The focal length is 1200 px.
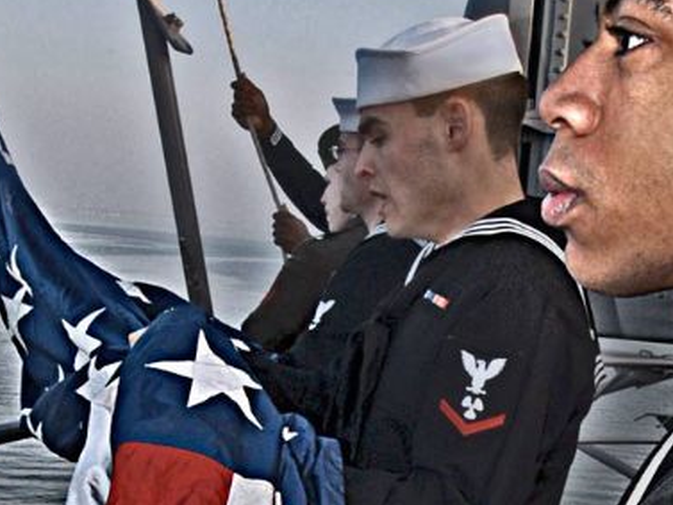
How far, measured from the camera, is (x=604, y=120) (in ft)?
2.47

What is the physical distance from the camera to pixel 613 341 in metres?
1.86

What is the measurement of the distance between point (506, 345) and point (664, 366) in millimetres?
396

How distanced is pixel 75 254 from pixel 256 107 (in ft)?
1.16

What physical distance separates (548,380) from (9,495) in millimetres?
828

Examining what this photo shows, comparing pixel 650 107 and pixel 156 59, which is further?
pixel 156 59

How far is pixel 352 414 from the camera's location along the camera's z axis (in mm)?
1774

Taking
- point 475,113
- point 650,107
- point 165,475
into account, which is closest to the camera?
point 650,107

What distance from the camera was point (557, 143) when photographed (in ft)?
2.53

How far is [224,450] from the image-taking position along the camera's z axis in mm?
1581

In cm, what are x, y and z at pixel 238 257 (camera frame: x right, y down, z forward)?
(-15, 1, 183)

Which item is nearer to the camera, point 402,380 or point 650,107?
point 650,107

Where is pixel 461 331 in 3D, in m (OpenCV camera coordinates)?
(0.18, 0.11, 1.69)

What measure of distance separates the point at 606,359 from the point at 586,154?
1126mm

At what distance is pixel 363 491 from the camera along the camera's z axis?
1.63m

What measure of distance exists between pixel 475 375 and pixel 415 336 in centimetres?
13

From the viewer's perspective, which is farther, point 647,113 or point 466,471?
point 466,471

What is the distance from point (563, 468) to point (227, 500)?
0.50 metres

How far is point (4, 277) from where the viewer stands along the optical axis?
1836 mm

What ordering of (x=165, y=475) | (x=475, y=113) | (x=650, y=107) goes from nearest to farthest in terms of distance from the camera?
(x=650, y=107)
(x=165, y=475)
(x=475, y=113)

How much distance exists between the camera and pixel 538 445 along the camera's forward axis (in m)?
1.68

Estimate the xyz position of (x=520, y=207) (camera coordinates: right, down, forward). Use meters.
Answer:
(0.28, -0.07, 1.80)

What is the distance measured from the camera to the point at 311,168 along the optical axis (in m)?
1.81
